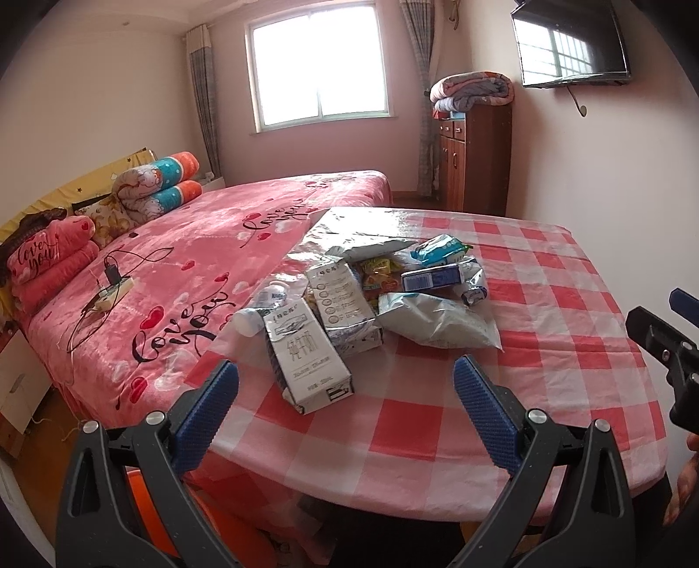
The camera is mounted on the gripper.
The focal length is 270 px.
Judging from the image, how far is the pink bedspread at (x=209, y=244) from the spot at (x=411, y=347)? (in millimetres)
It's about 833 millimetres.
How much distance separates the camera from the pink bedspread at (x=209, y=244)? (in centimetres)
86.3 centimetres.
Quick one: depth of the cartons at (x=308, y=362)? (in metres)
0.240 metres from the camera.
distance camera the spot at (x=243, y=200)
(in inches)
Estimated at 53.2 inches.
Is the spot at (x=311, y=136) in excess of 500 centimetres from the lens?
No
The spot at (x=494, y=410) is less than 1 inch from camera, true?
No
